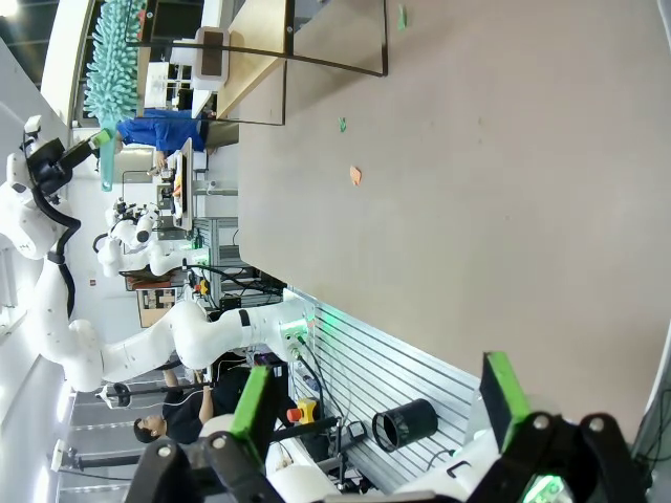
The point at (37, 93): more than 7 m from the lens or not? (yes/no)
no
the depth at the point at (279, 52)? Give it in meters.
0.422 m
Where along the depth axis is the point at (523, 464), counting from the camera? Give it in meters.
0.073 m
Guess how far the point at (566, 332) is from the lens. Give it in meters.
0.306 m
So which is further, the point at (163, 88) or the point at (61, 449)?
the point at (163, 88)
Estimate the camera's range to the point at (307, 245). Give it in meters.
0.782 m
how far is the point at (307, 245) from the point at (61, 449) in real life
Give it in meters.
0.654 m
